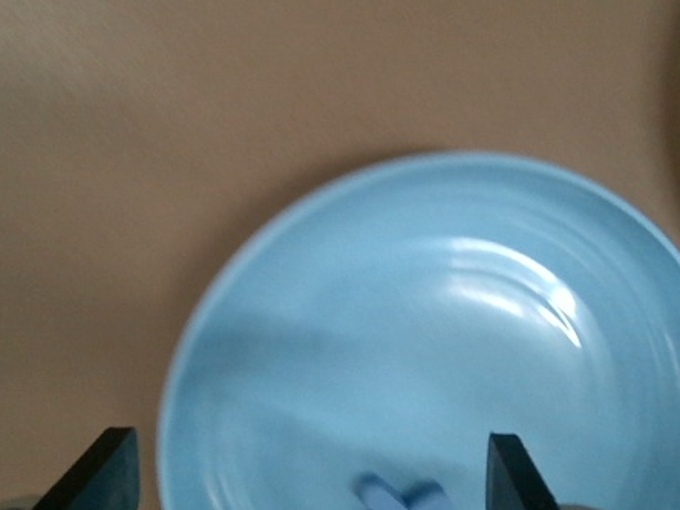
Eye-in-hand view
line length point (322, 349) to point (642, 281) (centimeters): 11.6
point (542, 425) depth (centimeters): 22.2
depth to point (642, 281) (centimeters): 20.8
point (438, 447) camera range (centimeters): 21.9
point (383, 158) → point (288, 472) length (centimeters): 11.7
point (126, 109) observed depth (centimeters): 20.0
distance from camera to point (288, 472) (centimeters): 21.5
